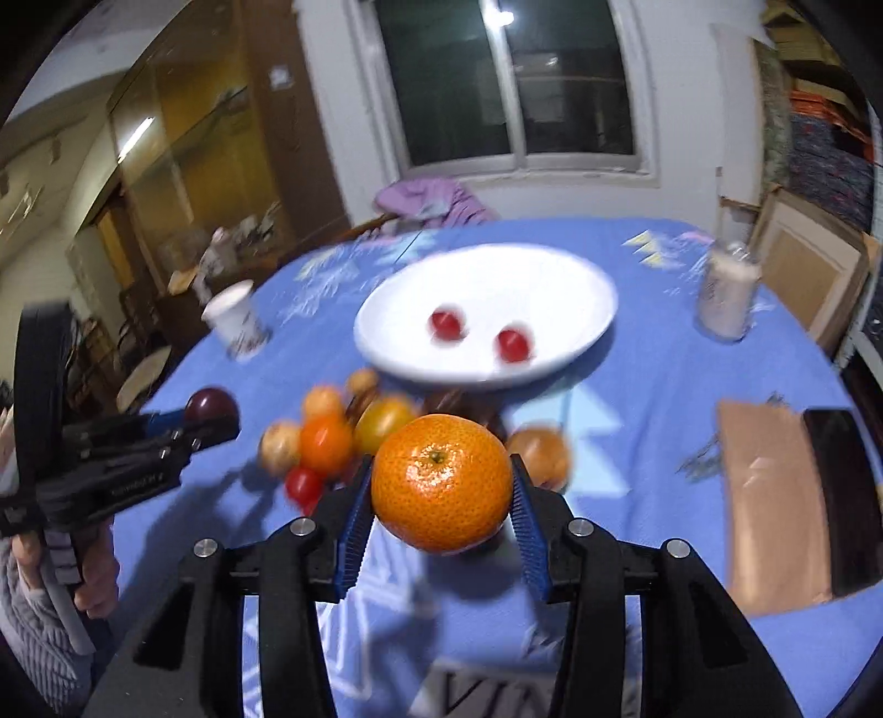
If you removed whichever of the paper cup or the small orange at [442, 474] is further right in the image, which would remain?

the paper cup

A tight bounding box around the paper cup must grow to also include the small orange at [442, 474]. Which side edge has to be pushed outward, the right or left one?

right

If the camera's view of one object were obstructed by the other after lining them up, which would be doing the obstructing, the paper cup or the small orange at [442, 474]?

the small orange

